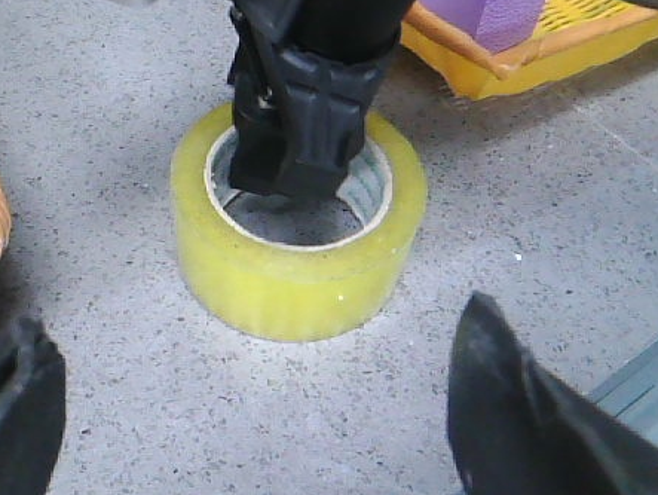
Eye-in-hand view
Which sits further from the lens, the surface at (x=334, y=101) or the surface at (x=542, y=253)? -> The surface at (x=542, y=253)
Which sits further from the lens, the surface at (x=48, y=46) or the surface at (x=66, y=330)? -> The surface at (x=48, y=46)
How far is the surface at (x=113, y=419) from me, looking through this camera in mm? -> Around 290 millimeters
